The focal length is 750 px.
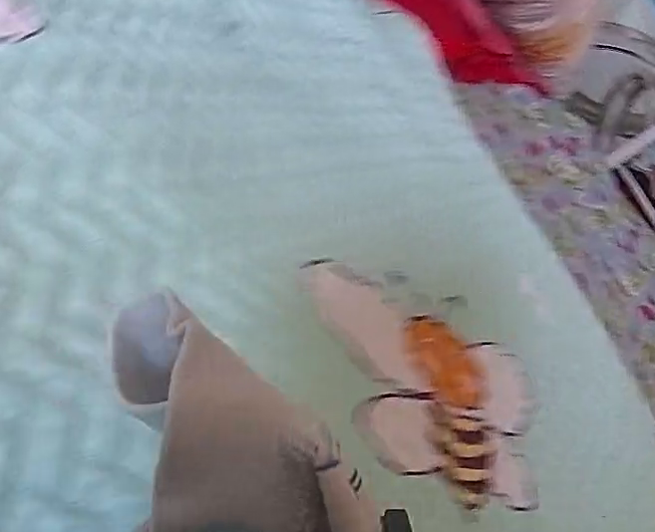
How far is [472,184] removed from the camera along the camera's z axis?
65.0cm

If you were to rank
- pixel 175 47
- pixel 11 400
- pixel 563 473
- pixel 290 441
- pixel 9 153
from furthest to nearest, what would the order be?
pixel 563 473
pixel 175 47
pixel 9 153
pixel 11 400
pixel 290 441

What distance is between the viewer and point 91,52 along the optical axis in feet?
1.063

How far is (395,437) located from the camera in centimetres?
34.9

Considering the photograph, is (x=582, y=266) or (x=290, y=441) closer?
(x=290, y=441)

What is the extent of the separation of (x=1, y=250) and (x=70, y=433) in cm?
6.6

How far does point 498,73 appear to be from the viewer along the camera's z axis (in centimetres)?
105.9

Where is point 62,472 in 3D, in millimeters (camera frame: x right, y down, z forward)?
(-80, 60, 206)

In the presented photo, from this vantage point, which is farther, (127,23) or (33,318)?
(127,23)

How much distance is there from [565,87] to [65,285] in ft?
4.174

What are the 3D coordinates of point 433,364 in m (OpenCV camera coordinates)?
(0.060, 0.056, 0.419)

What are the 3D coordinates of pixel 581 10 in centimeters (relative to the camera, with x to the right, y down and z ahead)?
(36.3, -38.0, 99.3)

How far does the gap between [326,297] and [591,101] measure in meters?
2.059

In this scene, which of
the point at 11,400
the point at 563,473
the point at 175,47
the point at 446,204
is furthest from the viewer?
the point at 446,204

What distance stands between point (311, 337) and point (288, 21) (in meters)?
0.258

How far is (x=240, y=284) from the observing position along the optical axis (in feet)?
1.063

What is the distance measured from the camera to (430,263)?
490 mm

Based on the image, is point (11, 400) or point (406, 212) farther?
point (406, 212)

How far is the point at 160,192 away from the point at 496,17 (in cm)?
71.2

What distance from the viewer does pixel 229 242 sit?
0.334 metres

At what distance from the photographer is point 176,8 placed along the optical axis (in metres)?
0.400

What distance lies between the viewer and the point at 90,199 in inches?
10.96

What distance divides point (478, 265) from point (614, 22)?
74.30 inches
